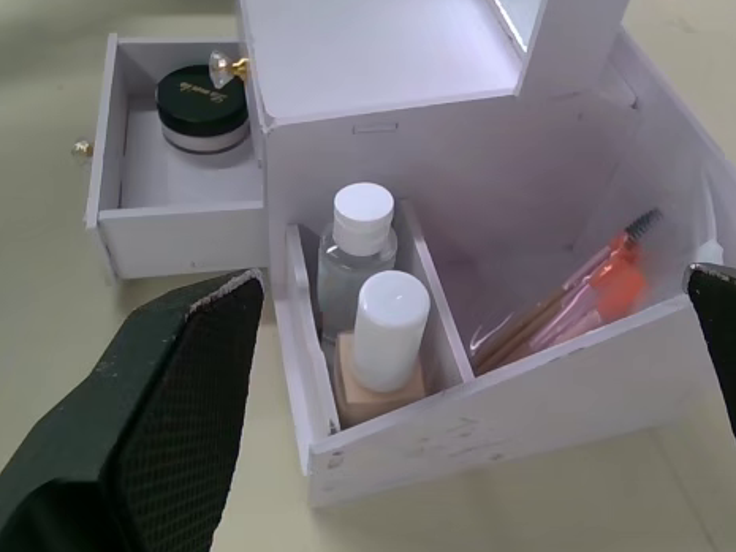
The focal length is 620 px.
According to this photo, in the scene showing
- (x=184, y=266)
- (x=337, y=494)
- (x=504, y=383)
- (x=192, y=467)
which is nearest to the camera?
(x=192, y=467)

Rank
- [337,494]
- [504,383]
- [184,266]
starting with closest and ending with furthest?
1. [504,383]
2. [337,494]
3. [184,266]

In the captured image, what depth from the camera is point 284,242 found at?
32.5 centimetres

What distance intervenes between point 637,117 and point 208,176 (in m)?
0.259

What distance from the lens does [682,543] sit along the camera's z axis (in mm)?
299

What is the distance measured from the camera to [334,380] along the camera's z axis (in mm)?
271

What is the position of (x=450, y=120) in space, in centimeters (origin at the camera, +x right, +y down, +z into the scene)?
(3.9, -7.4, 29.0)

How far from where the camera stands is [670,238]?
283 millimetres

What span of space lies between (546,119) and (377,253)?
0.116 meters

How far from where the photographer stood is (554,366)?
0.233 meters

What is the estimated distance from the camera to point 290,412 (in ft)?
1.037

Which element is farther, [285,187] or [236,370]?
[285,187]

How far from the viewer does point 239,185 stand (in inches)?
15.76

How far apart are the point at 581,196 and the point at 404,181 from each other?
108mm

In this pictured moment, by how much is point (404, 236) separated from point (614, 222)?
122 millimetres

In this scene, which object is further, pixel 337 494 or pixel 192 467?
pixel 337 494

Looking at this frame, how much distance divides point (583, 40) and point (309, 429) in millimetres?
216

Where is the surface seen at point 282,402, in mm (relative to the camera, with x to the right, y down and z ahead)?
(-41, 62, 319)

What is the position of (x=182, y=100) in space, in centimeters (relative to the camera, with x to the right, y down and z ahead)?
(-11.1, -10.7, 38.1)

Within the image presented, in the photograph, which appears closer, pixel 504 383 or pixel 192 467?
pixel 192 467

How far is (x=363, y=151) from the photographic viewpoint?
0.957 feet

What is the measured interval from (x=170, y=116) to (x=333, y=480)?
0.234 meters

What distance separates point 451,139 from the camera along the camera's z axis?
0.300 meters
